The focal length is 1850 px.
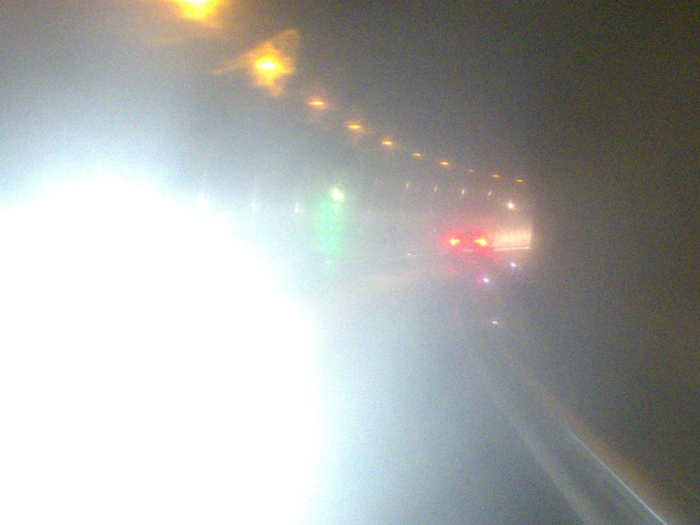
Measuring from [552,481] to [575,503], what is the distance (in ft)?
2.92

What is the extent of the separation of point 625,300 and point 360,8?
8.25 metres

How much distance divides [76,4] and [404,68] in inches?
507

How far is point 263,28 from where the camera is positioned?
104 feet

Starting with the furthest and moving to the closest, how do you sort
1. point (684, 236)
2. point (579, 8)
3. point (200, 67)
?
1. point (200, 67)
2. point (579, 8)
3. point (684, 236)

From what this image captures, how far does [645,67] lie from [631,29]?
73 cm

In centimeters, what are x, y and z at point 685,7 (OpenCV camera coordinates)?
(299, -226, 1644)

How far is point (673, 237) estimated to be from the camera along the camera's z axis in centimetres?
1884

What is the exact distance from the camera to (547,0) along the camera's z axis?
2646cm

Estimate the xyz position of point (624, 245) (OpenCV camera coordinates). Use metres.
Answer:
(3.50, -0.21, 23.58)

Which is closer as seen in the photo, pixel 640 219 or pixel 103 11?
pixel 640 219

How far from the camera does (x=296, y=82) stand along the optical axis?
42.9 metres

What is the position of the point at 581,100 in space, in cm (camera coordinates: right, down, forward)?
(356, -248, 2841)

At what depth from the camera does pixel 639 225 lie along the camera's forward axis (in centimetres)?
2192

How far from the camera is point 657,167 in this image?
20.2 m

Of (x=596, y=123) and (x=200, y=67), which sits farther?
(x=200, y=67)

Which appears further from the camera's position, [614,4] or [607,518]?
[614,4]

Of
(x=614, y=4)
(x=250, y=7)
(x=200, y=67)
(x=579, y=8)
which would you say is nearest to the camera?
(x=614, y=4)

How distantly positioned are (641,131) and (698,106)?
3962 mm

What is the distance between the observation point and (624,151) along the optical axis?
2369 cm

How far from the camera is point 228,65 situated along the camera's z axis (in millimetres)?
40077

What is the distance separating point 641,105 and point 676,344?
432 centimetres

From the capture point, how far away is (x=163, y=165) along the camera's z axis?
50136mm
